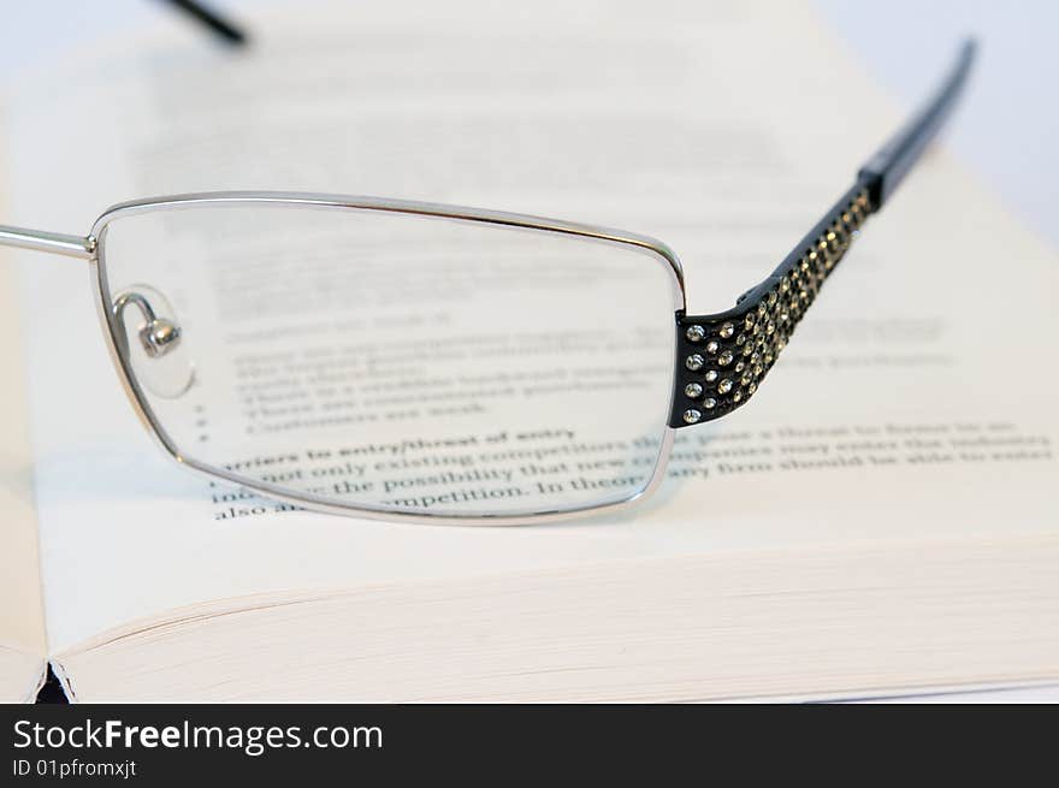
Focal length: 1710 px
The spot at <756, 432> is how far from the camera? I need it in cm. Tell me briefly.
The camera sees the spot at <756, 432> at a depth of 17.1 cm.
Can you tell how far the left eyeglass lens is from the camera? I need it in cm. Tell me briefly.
The depth of the left eyeglass lens is 18.0 cm.
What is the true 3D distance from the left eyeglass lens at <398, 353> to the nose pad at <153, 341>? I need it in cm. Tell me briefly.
From the left eyeglass lens at <398, 353> to the nose pad at <153, 341> it is 2.6 cm.
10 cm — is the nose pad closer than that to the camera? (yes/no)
no
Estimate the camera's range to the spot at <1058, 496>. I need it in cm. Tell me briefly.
The distance from the camera to the spot at <1058, 496> is 16.2 cm.
